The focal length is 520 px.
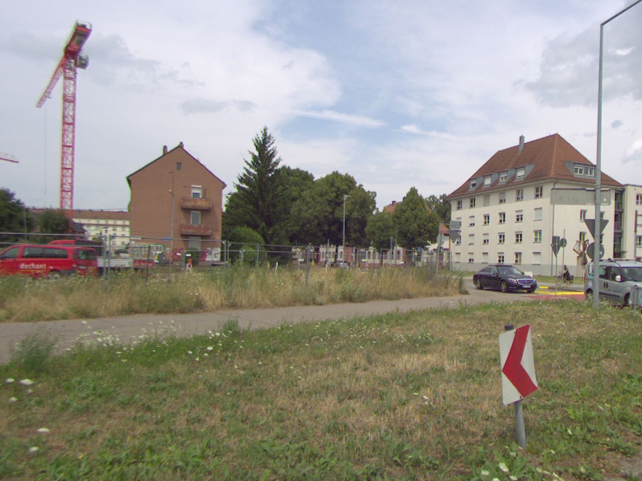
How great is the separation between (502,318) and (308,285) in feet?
25.9

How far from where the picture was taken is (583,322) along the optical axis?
11692 mm

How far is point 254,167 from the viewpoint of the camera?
73249 millimetres

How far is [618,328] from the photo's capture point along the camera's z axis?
32.4 feet

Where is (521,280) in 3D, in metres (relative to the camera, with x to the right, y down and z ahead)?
(11.07, 2.10, 27.72)

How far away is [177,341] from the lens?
898cm

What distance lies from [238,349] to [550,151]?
65.5 metres

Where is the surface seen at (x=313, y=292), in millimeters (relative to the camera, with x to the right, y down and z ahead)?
(-202, 1685, 17478)

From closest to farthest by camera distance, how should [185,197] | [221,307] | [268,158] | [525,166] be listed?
[221,307], [185,197], [525,166], [268,158]

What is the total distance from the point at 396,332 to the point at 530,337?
263 centimetres

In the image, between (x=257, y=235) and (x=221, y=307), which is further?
(x=257, y=235)

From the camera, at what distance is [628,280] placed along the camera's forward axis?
1778cm

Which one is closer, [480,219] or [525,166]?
[525,166]

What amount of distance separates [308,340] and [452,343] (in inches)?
101

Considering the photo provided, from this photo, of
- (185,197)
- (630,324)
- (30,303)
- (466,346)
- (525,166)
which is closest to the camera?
(466,346)

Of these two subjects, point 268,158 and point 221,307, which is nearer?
point 221,307

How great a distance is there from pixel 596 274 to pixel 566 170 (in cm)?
5007

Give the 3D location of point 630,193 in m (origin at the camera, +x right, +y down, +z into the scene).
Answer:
(40.45, -5.99, 64.12)

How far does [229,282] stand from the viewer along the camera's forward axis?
16446 millimetres

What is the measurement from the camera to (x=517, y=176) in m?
66.9

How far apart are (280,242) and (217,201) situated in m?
13.2

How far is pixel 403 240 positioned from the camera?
224 ft

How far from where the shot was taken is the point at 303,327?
35.8ft
